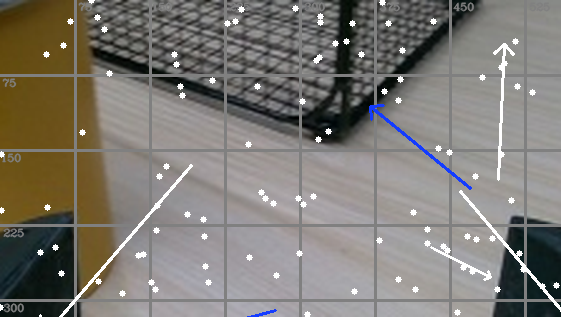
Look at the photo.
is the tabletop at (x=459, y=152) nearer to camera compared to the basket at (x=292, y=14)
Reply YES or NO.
YES.
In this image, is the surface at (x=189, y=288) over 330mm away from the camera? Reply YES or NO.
NO.
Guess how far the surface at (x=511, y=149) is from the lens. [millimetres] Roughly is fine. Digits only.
264
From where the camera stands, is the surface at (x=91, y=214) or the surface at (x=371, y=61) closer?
surface at (x=91, y=214)
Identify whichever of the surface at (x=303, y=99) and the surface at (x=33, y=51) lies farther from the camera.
surface at (x=303, y=99)
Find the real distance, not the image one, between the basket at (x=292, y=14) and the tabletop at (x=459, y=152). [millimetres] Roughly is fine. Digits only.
164
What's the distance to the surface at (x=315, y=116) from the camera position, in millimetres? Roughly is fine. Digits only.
257
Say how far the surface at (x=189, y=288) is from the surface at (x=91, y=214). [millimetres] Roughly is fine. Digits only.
45
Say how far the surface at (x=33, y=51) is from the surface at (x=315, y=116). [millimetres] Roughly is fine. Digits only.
149
